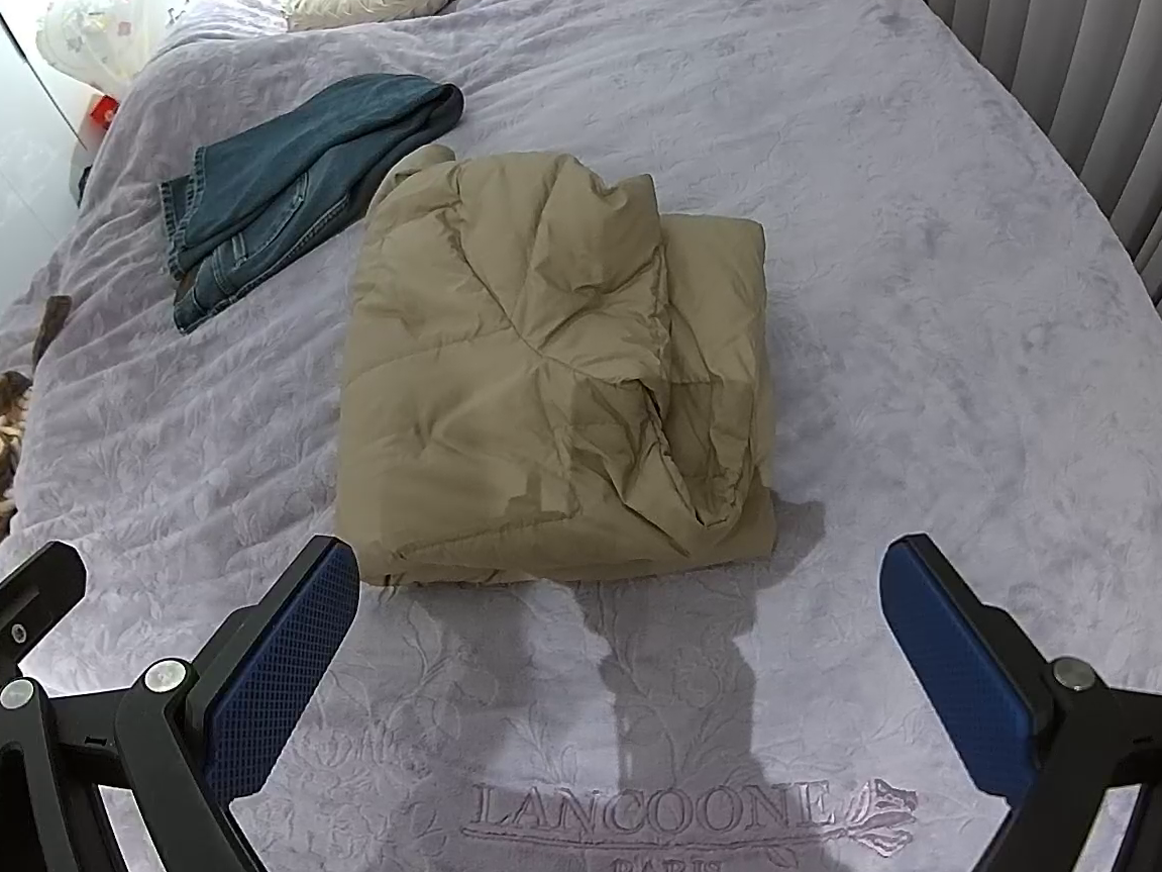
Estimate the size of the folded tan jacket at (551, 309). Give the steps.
Physical size ≈ 27.8 cm
Edge pixels: (550, 152), (555, 581)
Size in pixels = sqrt((555 - 550)^2 + (581 - 152)^2) = 429 px
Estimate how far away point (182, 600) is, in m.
0.414
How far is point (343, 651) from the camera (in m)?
0.379
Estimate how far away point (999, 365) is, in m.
0.424
